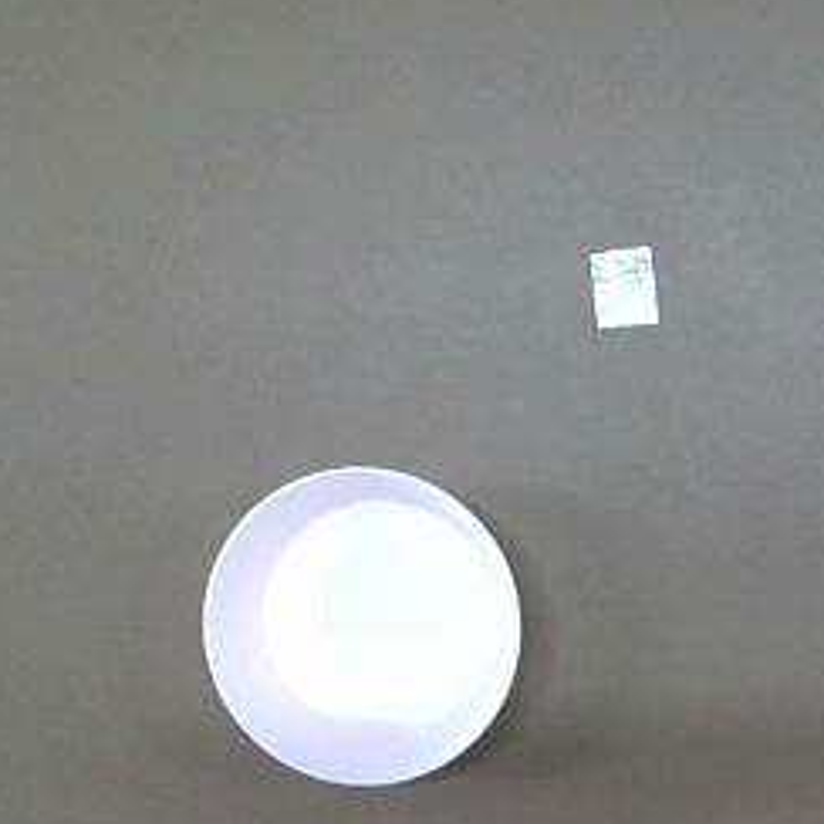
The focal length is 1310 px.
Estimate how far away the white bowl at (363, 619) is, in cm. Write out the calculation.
Physical span ~ 12.2 cm
Edges: (361, 467), (361, 785)
Apparent span = 785 - 467 = 318 px
Distance = focal length * physical span / apparent span = 1310 * 12.2 / 318 = 50.3 cm
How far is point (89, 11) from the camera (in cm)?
51.7
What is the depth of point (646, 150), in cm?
50.9
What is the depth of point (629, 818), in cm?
53.5
